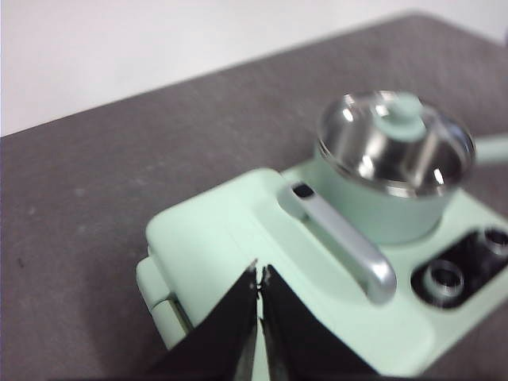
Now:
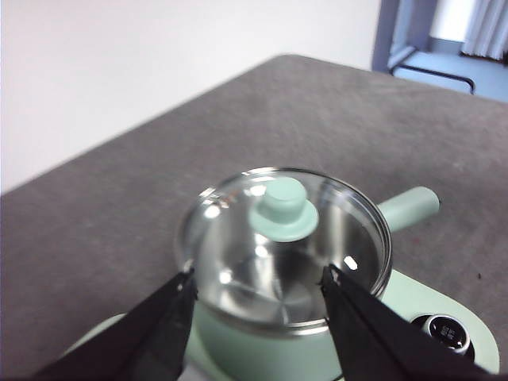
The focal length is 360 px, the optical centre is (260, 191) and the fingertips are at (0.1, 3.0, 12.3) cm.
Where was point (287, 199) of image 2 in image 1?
[407, 111]
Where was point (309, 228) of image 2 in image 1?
[416, 136]
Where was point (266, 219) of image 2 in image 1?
[387, 123]
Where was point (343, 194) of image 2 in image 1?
[445, 124]
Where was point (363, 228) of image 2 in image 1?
[453, 150]
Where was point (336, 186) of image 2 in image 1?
[441, 118]
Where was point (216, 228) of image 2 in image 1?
[346, 131]
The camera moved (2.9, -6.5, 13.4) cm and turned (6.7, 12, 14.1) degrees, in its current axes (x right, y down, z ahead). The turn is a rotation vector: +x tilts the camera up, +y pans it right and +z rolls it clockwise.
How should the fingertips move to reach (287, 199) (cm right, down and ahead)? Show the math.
Match in image 1: (407, 111)
Lens distortion: small
With the camera's turn undone = (407, 111) rotated by (-6.7, -12, -14.1) degrees = (307, 135)
Parallax in y = 135 - 199 = -64 px
Pixels from centre = 135 - 191 = -56 px
Depth = (focal length · move down - pixels from centre · move ahead) / parallax = (360 · (-6.5) - (-56) · 13.4) / (-64) = (-2340 - (-750.4)) / (-64) = -1589.6 / (-64) = 24.8 cm
Right of the camera = (x - centre x) · depth / focal length = (287 - 260) · 24.8 / 360 = 1.9 cm
Down from the camera = (y - centre y) · depth / focal length = (199 - 191) · 24.8 / 360 = 0.6 cm
From the fingertips = (right, down, depth) - fingertips = (1.9, 0.6, 24.8) - (0.1, 3.0, 12.3) = (1.8, -2.4, 12.5) cm
If I closed now, would that point be between the fingertips? no
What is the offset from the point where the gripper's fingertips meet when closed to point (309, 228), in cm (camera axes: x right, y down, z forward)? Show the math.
Match in image 1: (416, 136)
Lens distortion: small
With the camera's turn undone = (416, 136) rotated by (-6.7, -12, -14.1) degrees = (320, 156)
Parallax in y = 156 - 228 = -72 px
Pixels from centre = 156 - 191 = -35 px
Depth = (focal length · move down - pixels from centre · move ahead) / parallax = (360 · (-6.5) - (-35) · 13.4) / (-72) = (-2340 - (-469)) / (-72) = -1871 / (-72) = 26.0 cm
Right of the camera = (x - centre x) · depth / focal length = (309 - 260) · 26.0 / 360 = 3.5 cm
Down from the camera = (y - centre y) · depth / focal length = (228 - 191) · 26.0 / 360 = 2.7 cm
From the fingertips = (right, down, depth) - fingertips = (3.5, 2.7, 26.0) - (0.1, 3.0, 12.3) = (3.4, -0.3, 13.7) cm
If I closed now, would that point be between the fingertips? no
